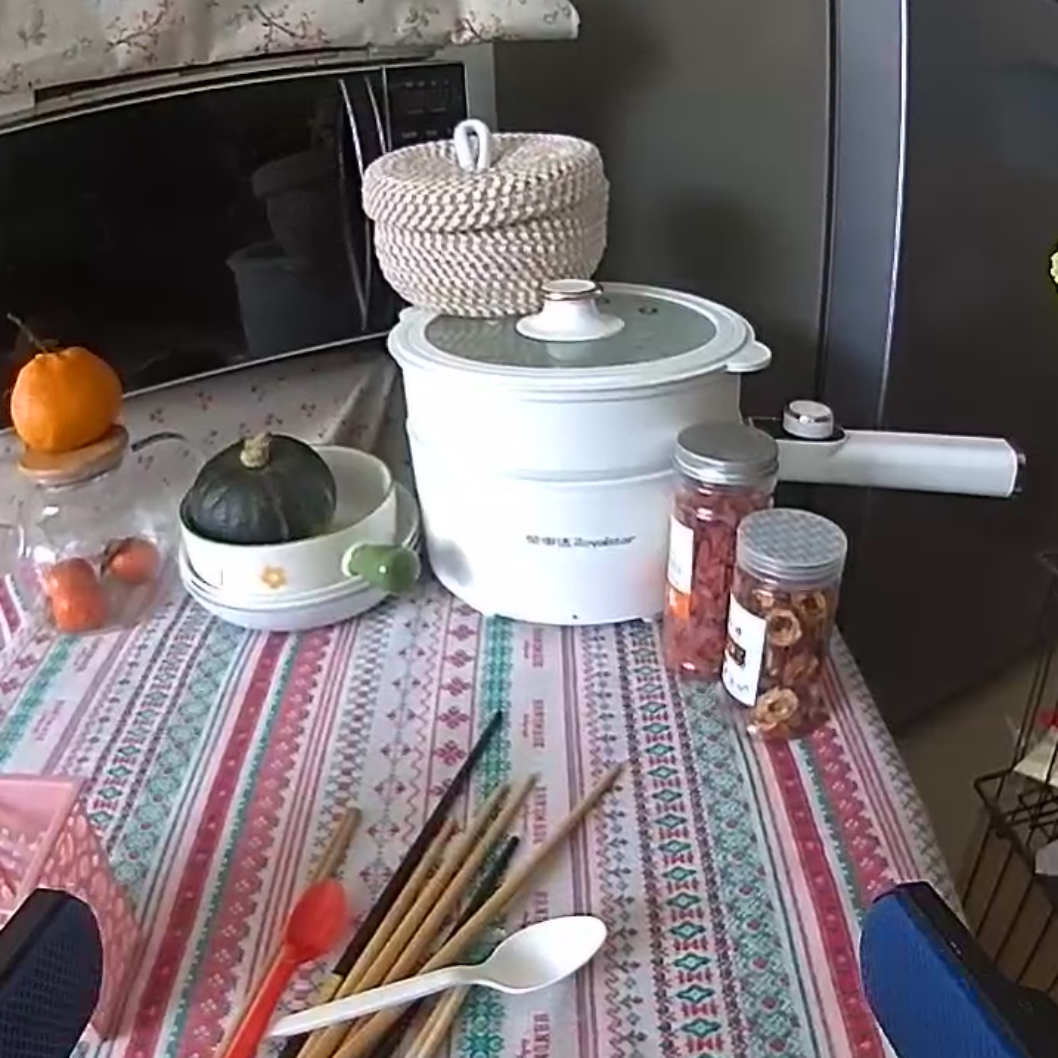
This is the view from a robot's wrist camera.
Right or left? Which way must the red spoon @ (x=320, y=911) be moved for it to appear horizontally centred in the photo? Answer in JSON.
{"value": "right"}

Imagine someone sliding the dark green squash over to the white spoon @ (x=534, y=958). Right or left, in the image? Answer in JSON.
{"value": "right"}

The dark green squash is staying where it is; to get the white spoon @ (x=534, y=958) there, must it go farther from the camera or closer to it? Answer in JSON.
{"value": "farther"}

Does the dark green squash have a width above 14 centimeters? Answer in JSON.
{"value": false}

